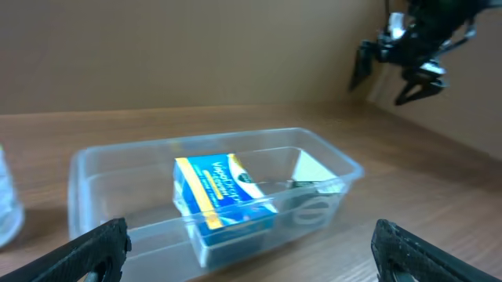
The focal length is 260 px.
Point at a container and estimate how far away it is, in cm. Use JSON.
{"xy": [121, 187], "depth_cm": 29.7}
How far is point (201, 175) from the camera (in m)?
0.290
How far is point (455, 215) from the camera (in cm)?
44.4
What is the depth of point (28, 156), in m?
0.385
